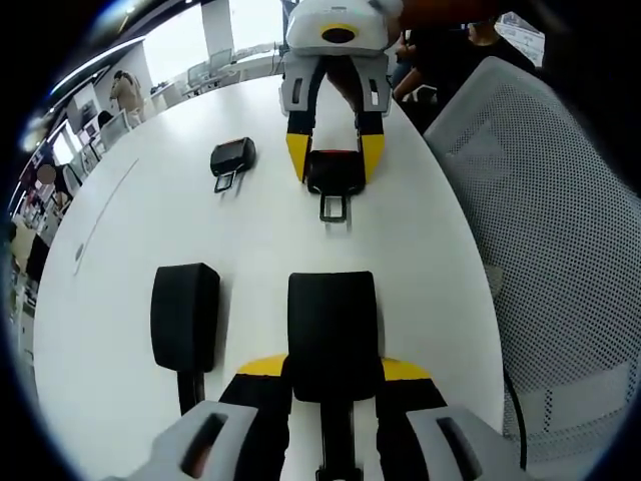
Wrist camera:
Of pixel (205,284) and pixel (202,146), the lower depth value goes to pixel (205,284).
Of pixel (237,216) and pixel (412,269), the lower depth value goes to pixel (412,269).
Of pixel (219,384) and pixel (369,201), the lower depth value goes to pixel (219,384).
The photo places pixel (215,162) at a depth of 20 cm.
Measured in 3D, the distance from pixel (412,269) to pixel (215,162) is 23 cm.
